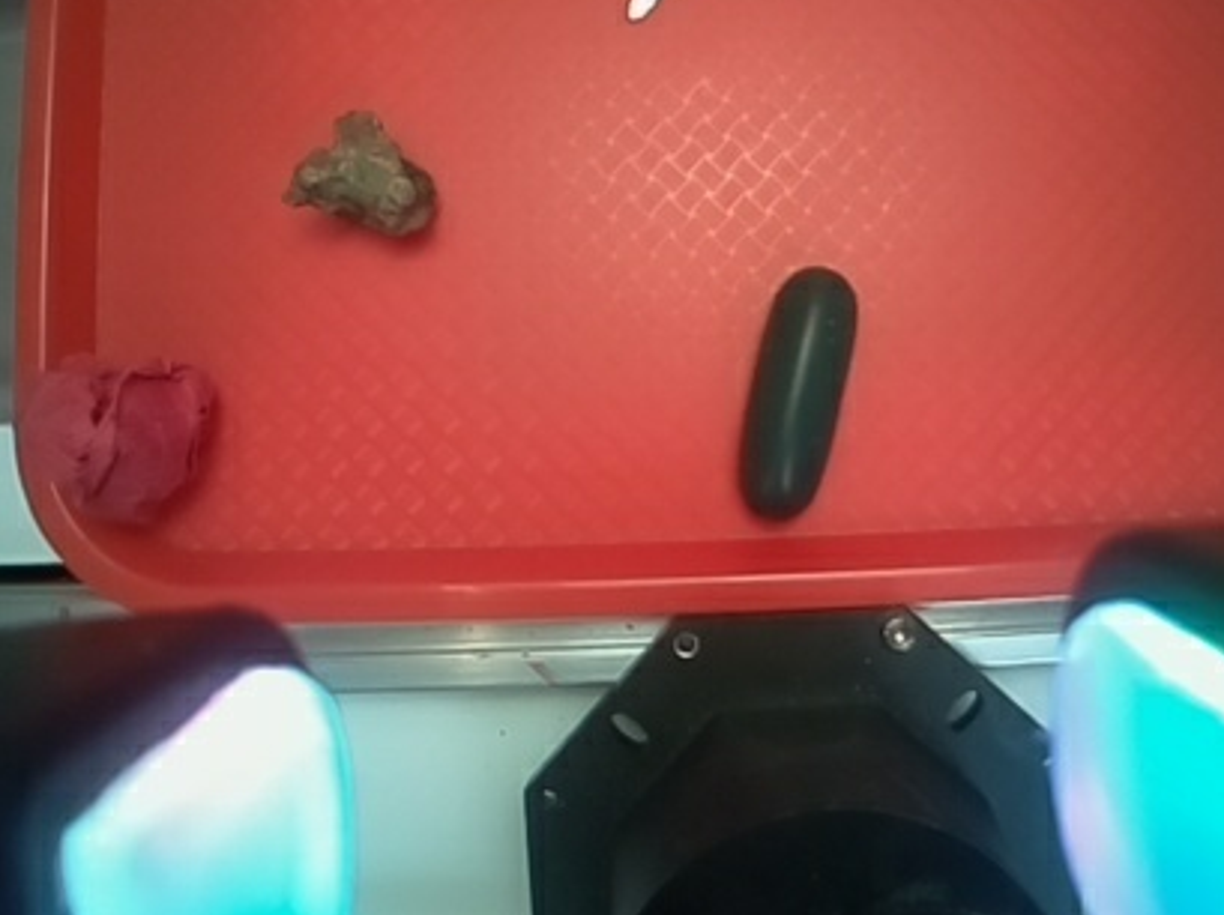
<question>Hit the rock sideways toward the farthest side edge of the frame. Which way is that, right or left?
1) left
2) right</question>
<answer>2</answer>
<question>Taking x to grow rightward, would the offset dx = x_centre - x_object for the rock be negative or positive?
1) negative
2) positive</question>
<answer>2</answer>
